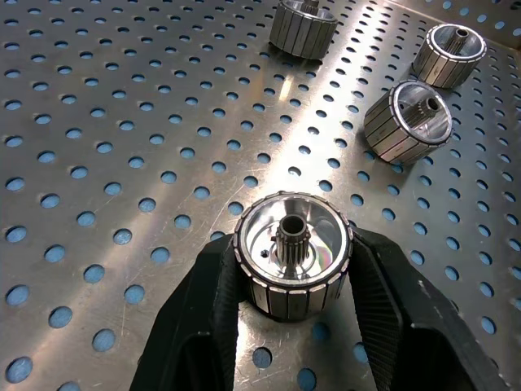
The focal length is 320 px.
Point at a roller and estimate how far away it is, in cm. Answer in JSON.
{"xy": [295, 243], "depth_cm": 9.5}
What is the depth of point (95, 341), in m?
0.093
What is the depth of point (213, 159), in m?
0.138
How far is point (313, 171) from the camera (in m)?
0.145
